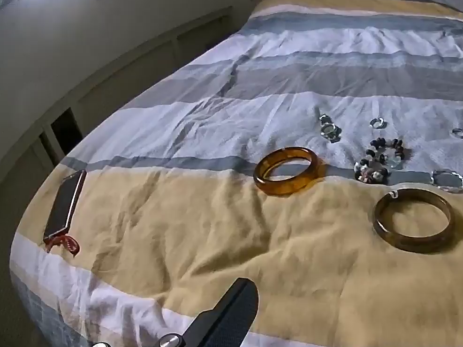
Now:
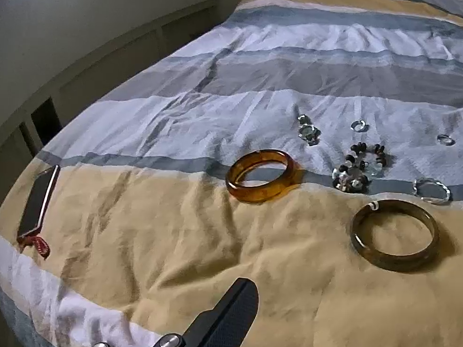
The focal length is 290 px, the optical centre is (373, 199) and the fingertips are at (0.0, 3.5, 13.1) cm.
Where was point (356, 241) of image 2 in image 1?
[378, 226]
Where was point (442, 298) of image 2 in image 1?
[458, 276]
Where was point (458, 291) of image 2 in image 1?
out of view
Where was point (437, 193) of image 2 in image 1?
[453, 182]
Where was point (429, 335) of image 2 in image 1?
[446, 309]
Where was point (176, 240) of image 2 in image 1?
[208, 232]
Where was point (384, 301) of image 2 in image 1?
[405, 278]
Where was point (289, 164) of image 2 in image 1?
[313, 160]
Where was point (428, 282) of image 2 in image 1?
[446, 262]
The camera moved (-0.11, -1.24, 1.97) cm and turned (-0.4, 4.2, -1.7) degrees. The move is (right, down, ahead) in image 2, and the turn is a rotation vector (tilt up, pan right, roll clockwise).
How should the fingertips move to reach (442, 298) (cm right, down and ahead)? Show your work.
In image 1: (458, 276)
Lens distortion: too large to triangulate
Estimated depth ≈ 19.4 cm
Right of the camera ≈ 4.9 cm
Down from the camera ≈ 7.1 cm
From the fingertips = (right, down, depth) − fingertips = (4.9, 7.1, 19.4) − (0.0, 3.5, 13.1) = (4.9, 3.6, 6.3) cm
Is that point where the fingertips would close? no
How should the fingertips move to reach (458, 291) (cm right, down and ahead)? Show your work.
In image 1: out of view, so can't triangulate
Estimated depth ≈ 19.7 cm
Right of the camera ≈ 6.2 cm
Down from the camera ≈ 6.7 cm
From the fingertips = (right, down, depth) − fingertips = (6.2, 6.7, 19.7) − (0.0, 3.5, 13.1) = (6.2, 3.2, 6.6) cm
Is that point where the fingertips would close? no
